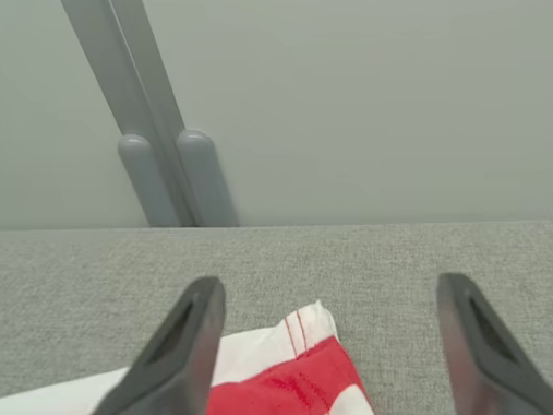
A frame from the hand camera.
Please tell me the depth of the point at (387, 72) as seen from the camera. I'd estimate 51 centimeters.
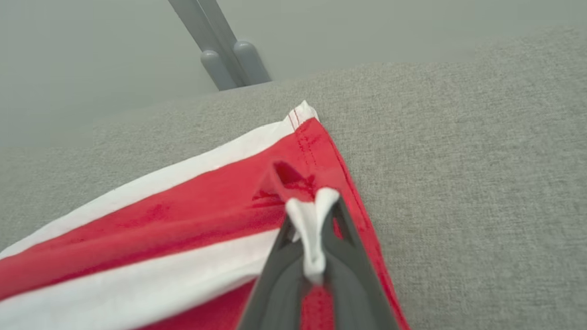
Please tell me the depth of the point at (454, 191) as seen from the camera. I'd estimate 16 centimeters.
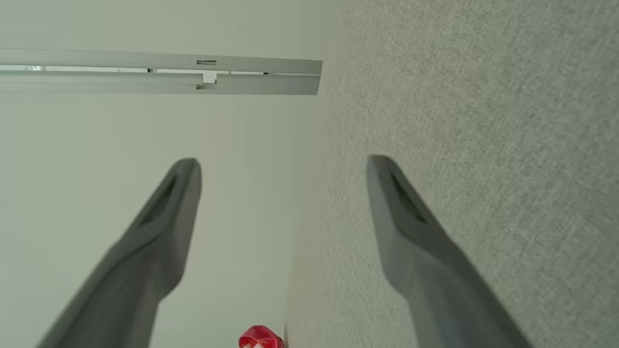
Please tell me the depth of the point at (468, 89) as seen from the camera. I'd estimate 19 centimeters.
